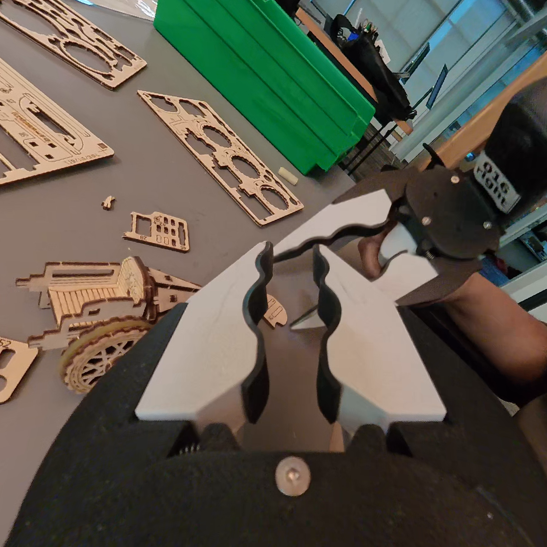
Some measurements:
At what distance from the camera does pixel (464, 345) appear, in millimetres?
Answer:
348
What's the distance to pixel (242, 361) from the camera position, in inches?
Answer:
3.0
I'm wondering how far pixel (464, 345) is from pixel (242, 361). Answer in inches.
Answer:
14.7
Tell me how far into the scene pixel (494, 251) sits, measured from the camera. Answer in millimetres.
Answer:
187
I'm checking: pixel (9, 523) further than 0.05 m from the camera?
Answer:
yes
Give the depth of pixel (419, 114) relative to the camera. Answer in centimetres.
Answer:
459.6
